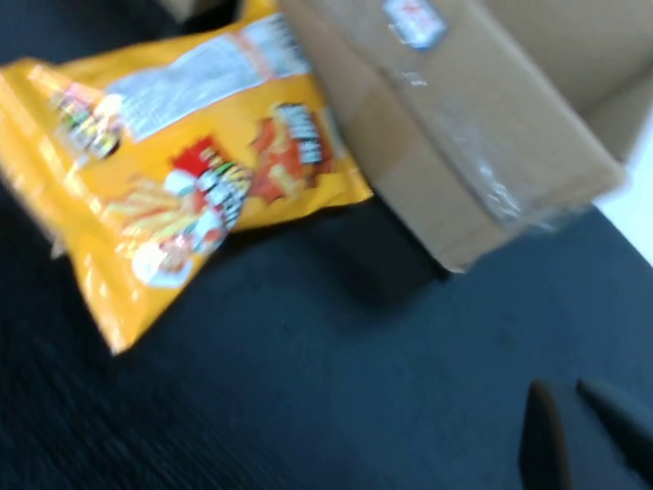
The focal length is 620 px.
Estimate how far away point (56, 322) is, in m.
0.383
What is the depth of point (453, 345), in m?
0.503
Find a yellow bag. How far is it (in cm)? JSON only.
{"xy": [148, 150], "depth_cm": 36.2}
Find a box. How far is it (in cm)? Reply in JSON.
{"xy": [488, 116], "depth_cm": 40.2}
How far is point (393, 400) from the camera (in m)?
0.461
